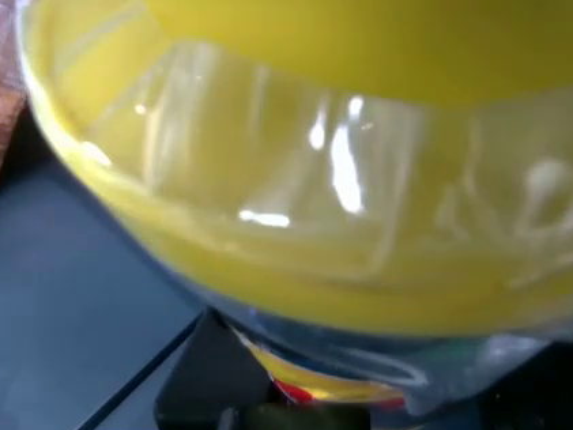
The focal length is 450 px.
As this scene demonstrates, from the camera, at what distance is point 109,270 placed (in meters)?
0.29

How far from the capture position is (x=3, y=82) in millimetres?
288

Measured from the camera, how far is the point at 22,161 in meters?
0.36

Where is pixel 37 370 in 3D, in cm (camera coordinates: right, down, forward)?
(-13.0, 8.3, 25.4)

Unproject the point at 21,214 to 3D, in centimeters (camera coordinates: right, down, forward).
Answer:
(-17.9, 0.0, 32.7)

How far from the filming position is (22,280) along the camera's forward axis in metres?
0.29

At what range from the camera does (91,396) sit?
0.24 metres

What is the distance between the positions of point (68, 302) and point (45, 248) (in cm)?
4.9

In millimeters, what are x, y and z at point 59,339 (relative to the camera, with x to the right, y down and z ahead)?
(-124, 69, 264)

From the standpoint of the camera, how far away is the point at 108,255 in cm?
29.5

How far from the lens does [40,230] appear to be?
316mm

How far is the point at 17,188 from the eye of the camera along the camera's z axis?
1.123ft

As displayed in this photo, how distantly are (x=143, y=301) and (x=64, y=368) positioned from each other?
0.05m

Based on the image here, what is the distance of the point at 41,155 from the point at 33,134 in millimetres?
26

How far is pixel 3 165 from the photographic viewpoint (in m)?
0.36
